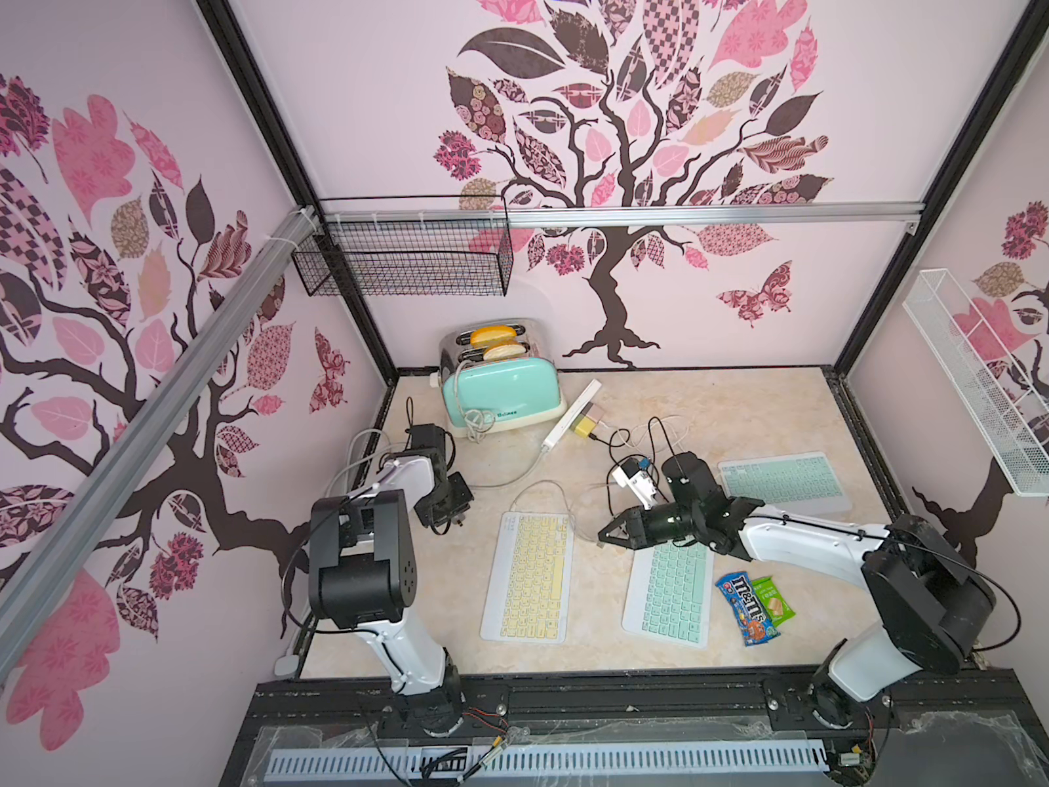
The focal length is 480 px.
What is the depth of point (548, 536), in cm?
93.8
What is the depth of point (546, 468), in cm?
104.7
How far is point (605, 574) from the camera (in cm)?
89.8
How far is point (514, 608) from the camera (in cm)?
85.2
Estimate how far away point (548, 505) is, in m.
1.00
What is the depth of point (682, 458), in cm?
72.1
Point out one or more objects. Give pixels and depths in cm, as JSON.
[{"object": "yellow wireless keyboard", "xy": [528, 595], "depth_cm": 87.0}]
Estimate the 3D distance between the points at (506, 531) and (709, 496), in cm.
44.1
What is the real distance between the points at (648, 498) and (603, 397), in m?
0.44
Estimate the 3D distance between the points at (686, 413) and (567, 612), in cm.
52.9
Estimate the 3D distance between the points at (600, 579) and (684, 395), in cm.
51.1
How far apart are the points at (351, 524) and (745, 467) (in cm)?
78.9
